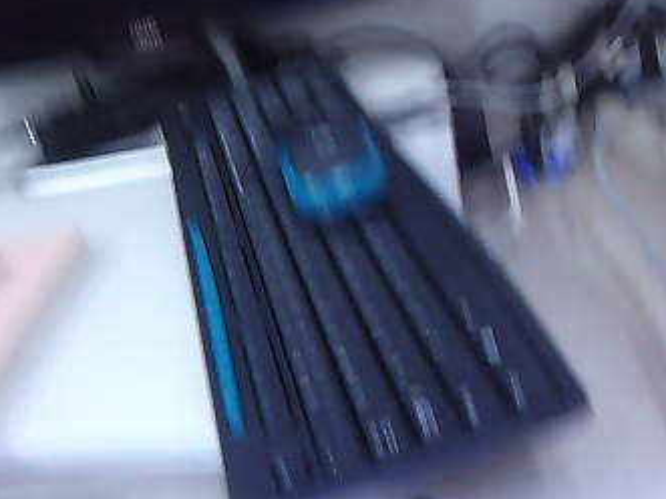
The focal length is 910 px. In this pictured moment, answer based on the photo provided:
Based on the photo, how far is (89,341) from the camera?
0.51 meters

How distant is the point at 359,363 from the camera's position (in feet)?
1.31

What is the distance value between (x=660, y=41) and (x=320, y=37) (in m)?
0.28

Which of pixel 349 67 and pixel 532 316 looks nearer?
pixel 532 316

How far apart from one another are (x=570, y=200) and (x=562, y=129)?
0.07 m

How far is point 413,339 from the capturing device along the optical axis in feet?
1.33

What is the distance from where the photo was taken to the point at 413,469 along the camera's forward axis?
35.2cm

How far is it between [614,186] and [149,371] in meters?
0.34

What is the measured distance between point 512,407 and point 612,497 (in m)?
0.08

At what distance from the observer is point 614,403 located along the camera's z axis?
46.0cm

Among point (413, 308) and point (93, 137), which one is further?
point (93, 137)

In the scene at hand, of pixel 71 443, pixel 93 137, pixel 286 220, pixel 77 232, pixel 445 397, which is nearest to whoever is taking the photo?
pixel 445 397

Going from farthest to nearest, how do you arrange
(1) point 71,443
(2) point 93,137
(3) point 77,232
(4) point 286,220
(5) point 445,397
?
(2) point 93,137, (3) point 77,232, (4) point 286,220, (1) point 71,443, (5) point 445,397

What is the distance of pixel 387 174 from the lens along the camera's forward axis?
0.52 m

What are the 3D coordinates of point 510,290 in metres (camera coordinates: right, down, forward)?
(0.078, 0.018, 0.419)

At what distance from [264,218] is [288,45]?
30.6 cm

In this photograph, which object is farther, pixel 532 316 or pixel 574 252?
pixel 574 252

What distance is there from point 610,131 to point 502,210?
0.10 metres

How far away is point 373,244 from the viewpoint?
0.47 metres

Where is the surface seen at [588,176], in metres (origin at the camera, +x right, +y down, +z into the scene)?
(0.177, -0.052, 0.651)

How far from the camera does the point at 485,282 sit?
0.43m

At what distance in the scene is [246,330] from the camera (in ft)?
1.44

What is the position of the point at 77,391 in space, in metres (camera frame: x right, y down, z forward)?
(-0.131, 0.072, 0.469)
